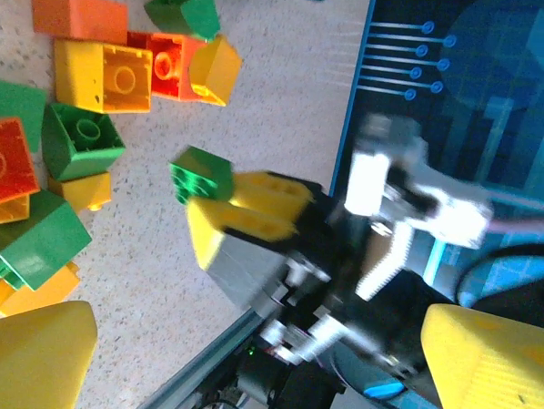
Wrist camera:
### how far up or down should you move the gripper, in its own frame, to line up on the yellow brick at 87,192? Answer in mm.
23 down

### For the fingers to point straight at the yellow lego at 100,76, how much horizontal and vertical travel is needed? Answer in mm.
75 to the left, 45 up

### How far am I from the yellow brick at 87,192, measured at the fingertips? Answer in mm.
155

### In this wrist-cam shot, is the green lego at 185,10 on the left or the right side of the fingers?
left

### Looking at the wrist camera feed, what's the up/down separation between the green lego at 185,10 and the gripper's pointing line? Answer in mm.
73 up

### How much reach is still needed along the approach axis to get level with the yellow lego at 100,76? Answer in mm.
102

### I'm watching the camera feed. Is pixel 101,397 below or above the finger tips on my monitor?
below

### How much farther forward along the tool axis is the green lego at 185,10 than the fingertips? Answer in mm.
170

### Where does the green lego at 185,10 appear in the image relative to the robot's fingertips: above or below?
above

